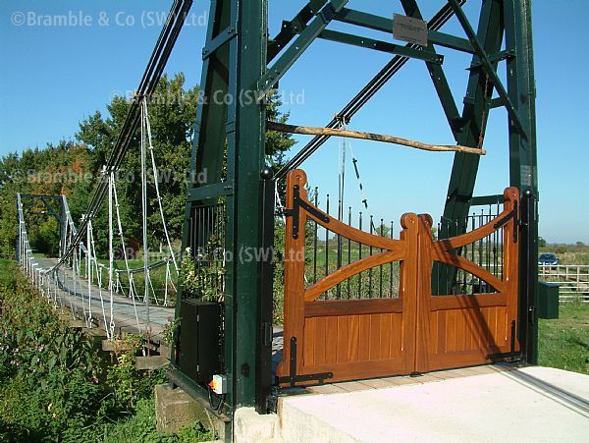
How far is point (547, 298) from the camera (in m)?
5.90
